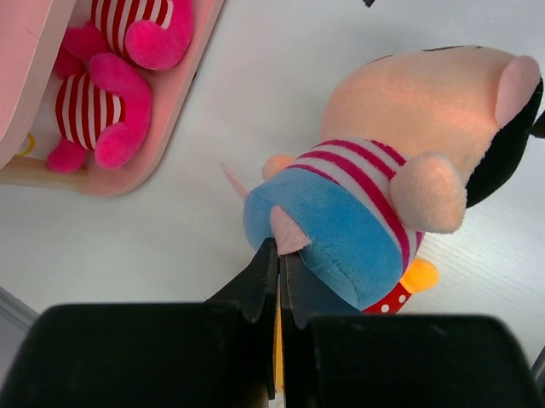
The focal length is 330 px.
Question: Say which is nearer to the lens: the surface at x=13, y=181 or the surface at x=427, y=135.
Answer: The surface at x=427, y=135

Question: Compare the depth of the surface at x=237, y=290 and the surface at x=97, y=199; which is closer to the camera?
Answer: The surface at x=237, y=290

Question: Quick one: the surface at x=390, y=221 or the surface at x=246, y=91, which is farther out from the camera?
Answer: The surface at x=246, y=91

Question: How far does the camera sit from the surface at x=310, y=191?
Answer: Approximately 5.2 inches

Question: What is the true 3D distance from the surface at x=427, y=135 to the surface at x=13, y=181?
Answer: Approximately 14.5 inches

